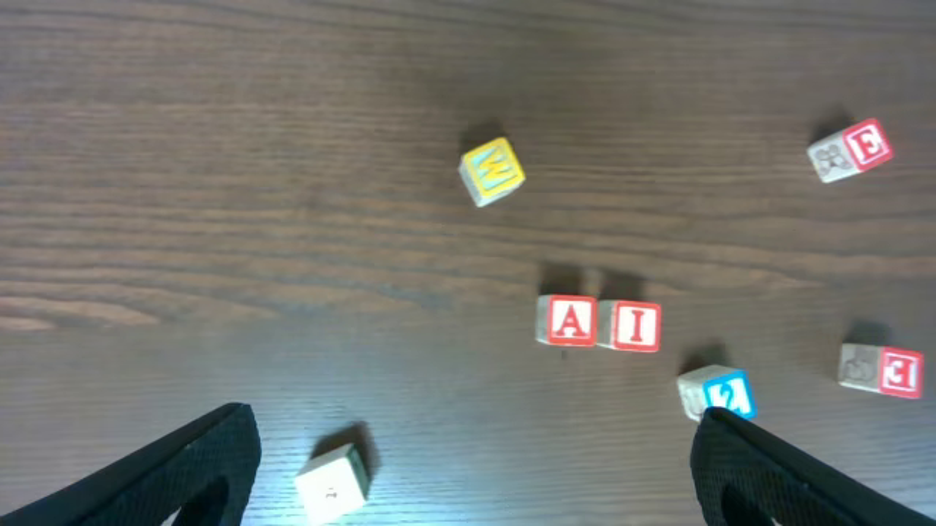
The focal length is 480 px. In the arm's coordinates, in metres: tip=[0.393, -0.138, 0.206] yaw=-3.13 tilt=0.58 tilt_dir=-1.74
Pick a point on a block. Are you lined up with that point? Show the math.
Block: at (492, 173)
Spot straight below the gripper: (430, 353)
Offset right in the image ≈ 0.034 m
Offset up in the image ≈ 0.112 m
Image right, in the arm's axes = (cos(yaw), sin(yaw)) = (cos(-3.13), sin(-3.13)) = (-1.000, -0.012)
Image up, in the arm's axes = (-sin(yaw), cos(yaw)) = (0.012, -1.000)
Move = offset right × image right + offset up × image up = 0.034 × (-1.000, -0.012) + 0.112 × (0.012, -1.000) = (-0.033, -0.112) m
New position = tip + move = (0.393, -0.138) + (-0.033, -0.112) = (0.360, -0.250) m
Length of the move = √((-0.033)² + (-0.112)²) = 0.117 m
Lined up (within 0.02 m)? 0.117 ≥ 0.02, so no
